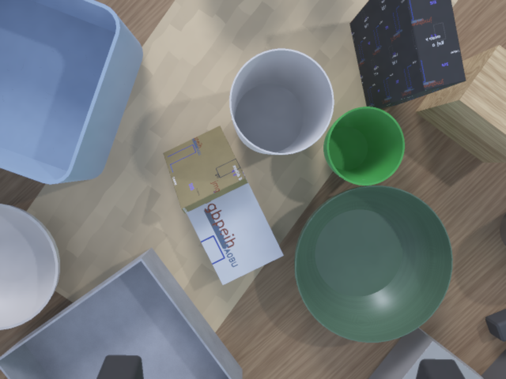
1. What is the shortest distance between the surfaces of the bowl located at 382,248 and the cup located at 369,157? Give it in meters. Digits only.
0.004
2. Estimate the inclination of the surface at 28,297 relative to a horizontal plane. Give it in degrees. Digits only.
38
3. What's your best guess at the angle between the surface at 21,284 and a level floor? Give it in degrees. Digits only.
4
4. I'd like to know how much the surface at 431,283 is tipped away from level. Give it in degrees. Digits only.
68
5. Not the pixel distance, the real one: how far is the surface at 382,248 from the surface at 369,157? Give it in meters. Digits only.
0.114
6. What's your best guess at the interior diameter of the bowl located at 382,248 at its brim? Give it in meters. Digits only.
0.173
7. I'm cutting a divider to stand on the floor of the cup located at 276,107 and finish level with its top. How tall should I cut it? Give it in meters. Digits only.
0.137
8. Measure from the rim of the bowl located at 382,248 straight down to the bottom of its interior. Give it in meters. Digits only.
0.057
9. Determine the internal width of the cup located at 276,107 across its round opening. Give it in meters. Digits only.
0.088
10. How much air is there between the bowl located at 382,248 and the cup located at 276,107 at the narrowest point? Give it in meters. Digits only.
0.067
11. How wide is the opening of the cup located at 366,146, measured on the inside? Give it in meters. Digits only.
0.077
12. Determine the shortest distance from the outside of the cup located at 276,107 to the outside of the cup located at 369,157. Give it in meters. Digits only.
0.016
